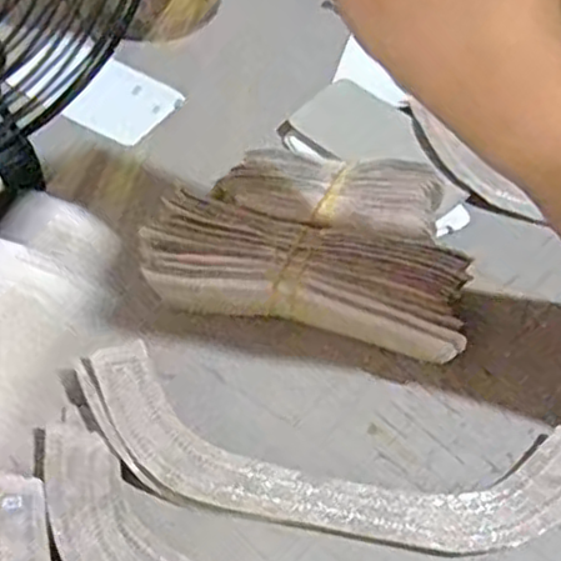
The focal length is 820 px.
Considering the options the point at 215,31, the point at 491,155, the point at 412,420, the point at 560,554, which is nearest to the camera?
the point at 491,155

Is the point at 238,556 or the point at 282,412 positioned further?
the point at 282,412

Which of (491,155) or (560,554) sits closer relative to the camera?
(491,155)

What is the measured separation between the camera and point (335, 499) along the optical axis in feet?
1.056

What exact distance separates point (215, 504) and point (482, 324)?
149 millimetres

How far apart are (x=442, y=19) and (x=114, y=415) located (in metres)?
0.197

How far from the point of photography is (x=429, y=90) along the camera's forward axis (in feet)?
0.893

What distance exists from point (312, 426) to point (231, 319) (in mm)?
67

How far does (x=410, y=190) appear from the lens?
0.392 m

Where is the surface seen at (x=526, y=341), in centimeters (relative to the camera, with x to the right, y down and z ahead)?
(11.1, 2.8, 37.3)

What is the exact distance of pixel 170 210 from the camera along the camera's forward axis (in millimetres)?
385

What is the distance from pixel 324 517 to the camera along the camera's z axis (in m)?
0.318

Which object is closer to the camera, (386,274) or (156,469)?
(156,469)

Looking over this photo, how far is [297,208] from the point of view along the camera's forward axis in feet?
1.274

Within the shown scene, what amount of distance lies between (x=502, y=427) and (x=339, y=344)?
0.080 meters

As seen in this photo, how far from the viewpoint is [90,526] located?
0.308 metres

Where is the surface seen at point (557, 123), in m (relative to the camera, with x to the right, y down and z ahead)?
(0.089, -0.050, 0.271)

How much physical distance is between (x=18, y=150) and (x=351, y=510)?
226mm

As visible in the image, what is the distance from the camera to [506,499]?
0.321 m

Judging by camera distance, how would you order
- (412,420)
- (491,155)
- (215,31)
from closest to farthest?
1. (491,155)
2. (412,420)
3. (215,31)

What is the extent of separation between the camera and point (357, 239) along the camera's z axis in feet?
1.235

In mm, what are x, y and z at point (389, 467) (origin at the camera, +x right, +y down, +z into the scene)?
(45, 78, 335)

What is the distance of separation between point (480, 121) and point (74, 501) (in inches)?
8.09
